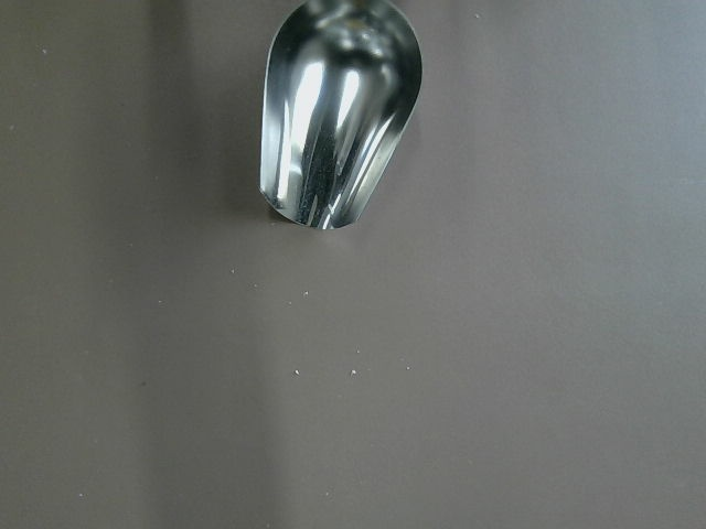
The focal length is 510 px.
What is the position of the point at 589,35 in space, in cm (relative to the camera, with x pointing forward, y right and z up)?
(35.8, 16.5, 16.0)

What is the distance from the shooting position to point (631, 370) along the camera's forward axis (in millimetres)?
360

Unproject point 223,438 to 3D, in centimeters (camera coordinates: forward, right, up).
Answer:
(35.4, -9.1, -12.2)

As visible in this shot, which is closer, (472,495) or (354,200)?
(354,200)

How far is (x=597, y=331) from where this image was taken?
359mm

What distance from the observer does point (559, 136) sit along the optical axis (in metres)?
0.358

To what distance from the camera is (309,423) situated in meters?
0.355

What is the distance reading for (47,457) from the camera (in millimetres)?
352

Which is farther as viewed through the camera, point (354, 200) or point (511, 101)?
point (511, 101)

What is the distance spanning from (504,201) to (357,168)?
108 millimetres

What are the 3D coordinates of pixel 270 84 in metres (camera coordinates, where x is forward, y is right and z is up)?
(0.319, -0.052, 0.112)

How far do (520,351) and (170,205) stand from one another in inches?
10.38

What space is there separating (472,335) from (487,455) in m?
0.085

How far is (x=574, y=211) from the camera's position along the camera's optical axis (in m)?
0.358

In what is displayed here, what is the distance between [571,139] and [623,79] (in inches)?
2.22

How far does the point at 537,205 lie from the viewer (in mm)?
358

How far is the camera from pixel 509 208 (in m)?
0.357

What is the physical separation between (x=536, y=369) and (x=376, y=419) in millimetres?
118

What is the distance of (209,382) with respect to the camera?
354 mm

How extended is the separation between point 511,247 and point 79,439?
1.076 ft

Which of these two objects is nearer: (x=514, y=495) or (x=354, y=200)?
(x=354, y=200)
